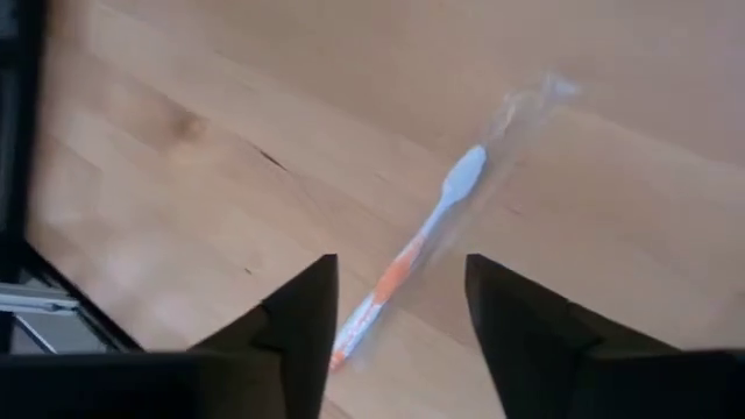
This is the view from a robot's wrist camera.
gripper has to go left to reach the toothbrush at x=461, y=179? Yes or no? No.
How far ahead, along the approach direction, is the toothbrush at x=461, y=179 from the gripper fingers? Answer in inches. Approximately 3.5 inches.
